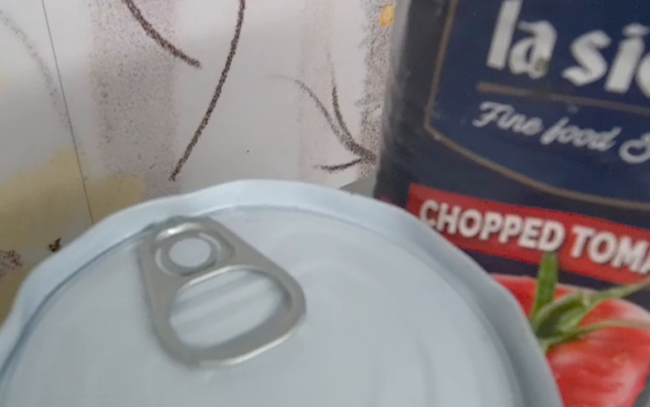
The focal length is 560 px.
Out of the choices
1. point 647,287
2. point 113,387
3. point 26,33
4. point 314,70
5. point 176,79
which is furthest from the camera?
point 314,70

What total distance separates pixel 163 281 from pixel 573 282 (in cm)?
6.7

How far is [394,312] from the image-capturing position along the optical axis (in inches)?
3.20

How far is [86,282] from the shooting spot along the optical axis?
82 millimetres

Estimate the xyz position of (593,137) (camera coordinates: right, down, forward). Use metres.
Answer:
(0.037, -0.009, 0.082)

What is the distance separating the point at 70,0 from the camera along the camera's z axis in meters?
0.238

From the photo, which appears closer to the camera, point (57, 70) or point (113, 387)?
point (113, 387)

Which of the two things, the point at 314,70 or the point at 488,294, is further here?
the point at 314,70

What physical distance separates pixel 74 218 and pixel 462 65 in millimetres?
250

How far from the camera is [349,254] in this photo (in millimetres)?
91

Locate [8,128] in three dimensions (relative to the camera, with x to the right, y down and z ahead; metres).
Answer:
(-0.144, -0.032, 0.242)

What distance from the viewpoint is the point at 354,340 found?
76 mm

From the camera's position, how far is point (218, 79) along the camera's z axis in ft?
1.008

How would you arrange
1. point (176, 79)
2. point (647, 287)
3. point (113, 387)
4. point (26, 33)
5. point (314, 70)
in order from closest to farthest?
point (113, 387) < point (647, 287) < point (26, 33) < point (176, 79) < point (314, 70)

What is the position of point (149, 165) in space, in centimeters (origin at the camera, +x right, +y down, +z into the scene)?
(-9.7, -1.9, 30.0)

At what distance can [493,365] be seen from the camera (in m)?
0.075

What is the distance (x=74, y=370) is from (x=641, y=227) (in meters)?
0.084

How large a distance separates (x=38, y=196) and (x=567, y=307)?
0.814 feet

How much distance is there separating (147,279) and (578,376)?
7.8 cm

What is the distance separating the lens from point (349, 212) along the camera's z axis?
9.8 cm

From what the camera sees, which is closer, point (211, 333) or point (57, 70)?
point (211, 333)

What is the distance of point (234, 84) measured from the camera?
0.316 m
